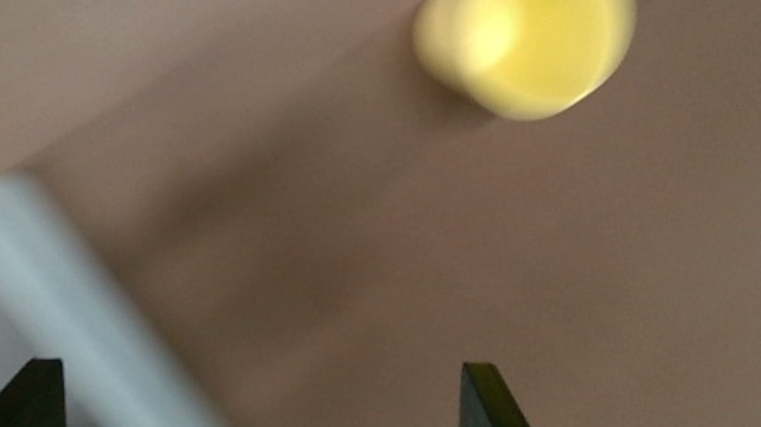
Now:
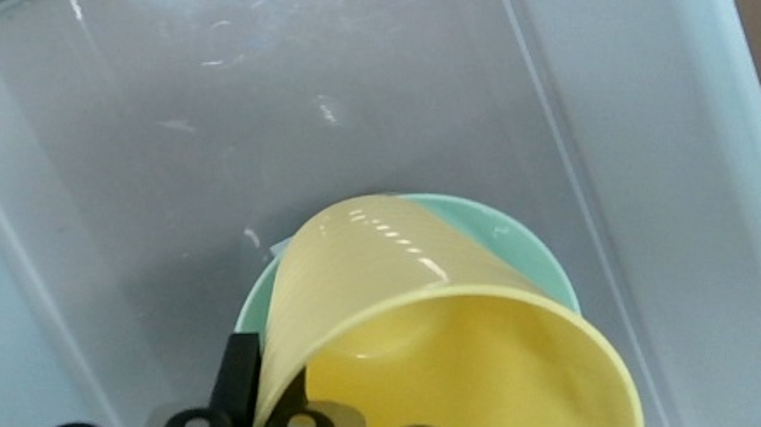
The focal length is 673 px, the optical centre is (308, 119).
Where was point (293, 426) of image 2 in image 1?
on the gripper
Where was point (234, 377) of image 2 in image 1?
on the gripper
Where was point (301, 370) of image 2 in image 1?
on the gripper
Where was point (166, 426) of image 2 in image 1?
on the gripper
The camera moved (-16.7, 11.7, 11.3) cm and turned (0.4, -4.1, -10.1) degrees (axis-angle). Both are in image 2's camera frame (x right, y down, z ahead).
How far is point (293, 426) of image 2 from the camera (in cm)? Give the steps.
Same point in image 1: it moves with the camera, so can't triangulate
Depth by eye ≈ 11.8 cm
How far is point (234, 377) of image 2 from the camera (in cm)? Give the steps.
Same point in image 1: it moves with the camera, so can't triangulate
Depth by eye ≈ 13.9 cm
